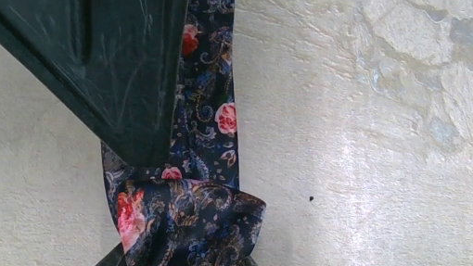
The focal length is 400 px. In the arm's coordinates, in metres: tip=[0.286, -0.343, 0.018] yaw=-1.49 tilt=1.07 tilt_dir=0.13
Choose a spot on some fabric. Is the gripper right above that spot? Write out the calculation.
Fabric: pixel (186, 219)
Going straight down, the gripper lands at: (184, 252)
Error right in the image ≈ 0.004 m
Error up in the image ≈ 0.008 m
Image right, in the arm's axes = (cos(yaw), sin(yaw)) = (cos(-1.49), sin(-1.49)) = (0.081, -0.997)
Image up, in the arm's axes = (-sin(yaw), cos(yaw)) = (0.997, 0.081)
Move = error right × image right + error up × image up = 0.004 × (0.081, -0.997) + 0.008 × (0.997, 0.081) = (0.008, -0.003) m
Target = tip + move = (0.286, -0.343) + (0.008, -0.003) = (0.294, -0.346) m
Length of the move = √(0.008² + (-0.003)²) = 0.009 m
Lined up (within 0.02 m)? 0.009 < 0.02, so yes
